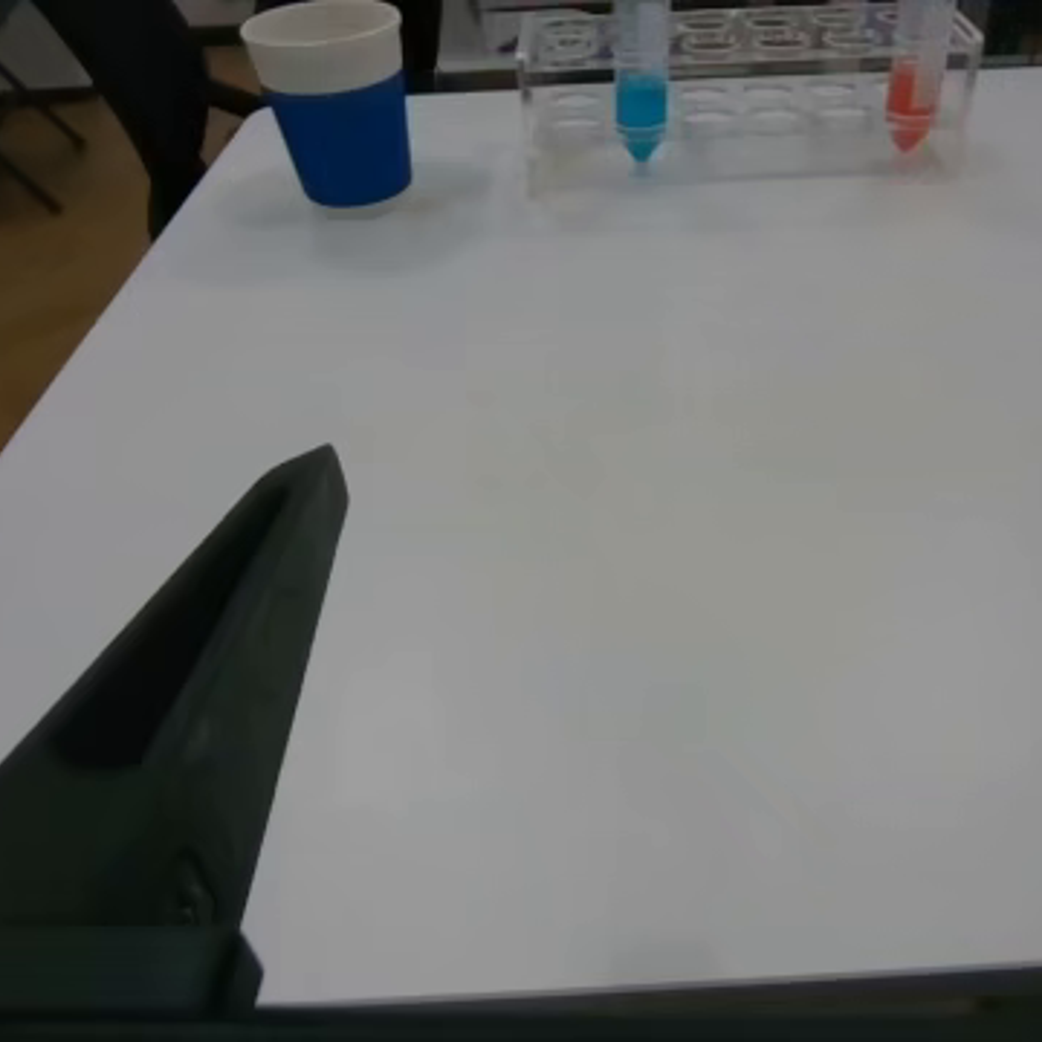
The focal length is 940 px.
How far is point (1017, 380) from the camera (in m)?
0.377
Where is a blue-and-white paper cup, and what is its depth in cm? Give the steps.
Pixel: (357, 154)
Opposite edges: (274, 111), (403, 100)
Span in pixels = √((403 - 274)² + (111 - 100)²) = 129 px
Actual span ≈ 6.4 cm
Distance from the camera = focal length · actual span / span in pixels = 940 · 6.4 / 129 = 46.6 cm
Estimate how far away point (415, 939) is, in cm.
22.3
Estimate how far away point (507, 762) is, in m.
0.258
